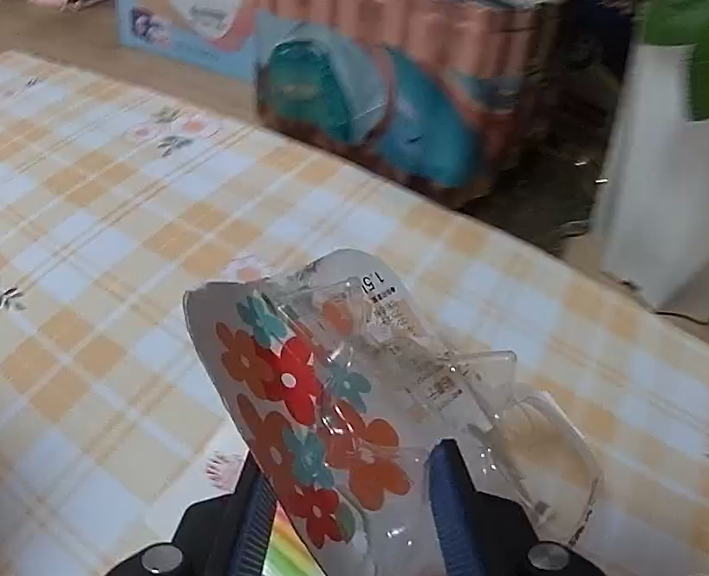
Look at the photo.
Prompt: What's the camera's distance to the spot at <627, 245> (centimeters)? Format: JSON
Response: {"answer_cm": 32.9}

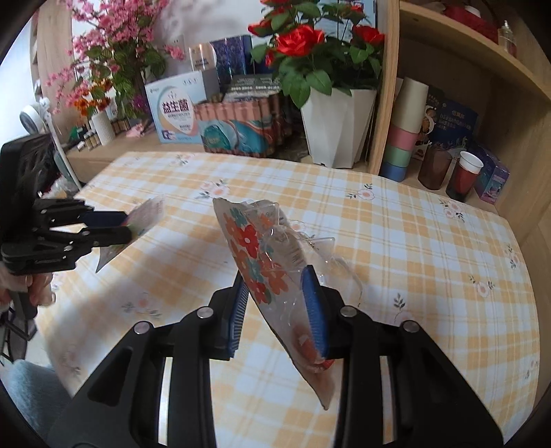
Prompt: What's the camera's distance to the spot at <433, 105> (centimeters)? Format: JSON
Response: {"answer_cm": 38.0}

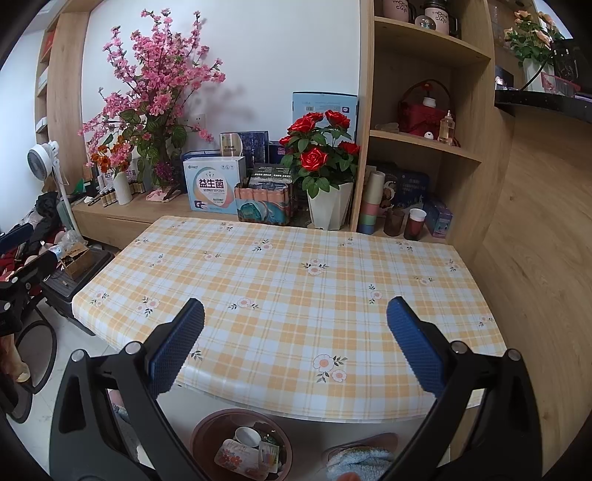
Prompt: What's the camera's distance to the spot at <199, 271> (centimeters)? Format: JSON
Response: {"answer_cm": 59.0}

